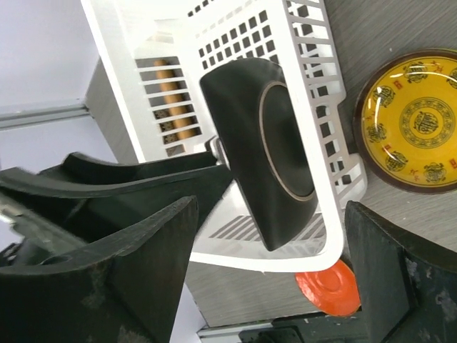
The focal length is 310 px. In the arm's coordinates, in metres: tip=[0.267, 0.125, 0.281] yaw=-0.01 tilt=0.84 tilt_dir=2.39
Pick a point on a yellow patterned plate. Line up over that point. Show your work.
Yellow patterned plate: pixel (434, 119)
Going straight down, the gripper lands at: (420, 125)
Gap right in the picture: about 0.013 m
Gap up in the picture: about 0.008 m
Picture right, in the arm's axes = (cos(yaw), sin(yaw)) = (cos(-0.01), sin(-0.01)) = (1.000, -0.010)
Picture up, in the arm's axes = (-sin(yaw), cos(yaw)) = (0.010, 1.000)
Move = gap right * picture right + gap up * picture up = 0.013 * (1.000, -0.010) + 0.008 * (0.010, 1.000) = (0.013, 0.008) m
New position = tip + move = (0.267, 0.125) + (0.013, 0.008) = (0.280, 0.133) m
Length of the move = sqrt(0.013^2 + 0.008^2) = 0.015 m
Lined up before moving (within 0.02 m)? 0.015 < 0.02, so yes
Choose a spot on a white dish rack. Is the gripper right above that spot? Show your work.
White dish rack: pixel (203, 33)
Going straight down, the gripper lands at: (420, 125)
Gap right in the picture: about -0.339 m
Gap up in the picture: about 0.104 m
Picture right, in the arm's axes = (cos(yaw), sin(yaw)) = (cos(-0.01), sin(-0.01)) = (1.000, -0.010)
Picture up, in the arm's axes = (-sin(yaw), cos(yaw)) = (0.010, 1.000)
Move = gap right * picture right + gap up * picture up = -0.339 * (1.000, -0.010) + 0.104 * (0.010, 1.000) = (-0.338, 0.107) m
New position = tip + move = (0.267, 0.125) + (-0.338, 0.107) = (-0.071, 0.232) m
Length of the move = sqrt((-0.338)^2 + 0.107^2) = 0.355 m
Lined up (within 0.02 m)? 0.355 >= 0.02, so no
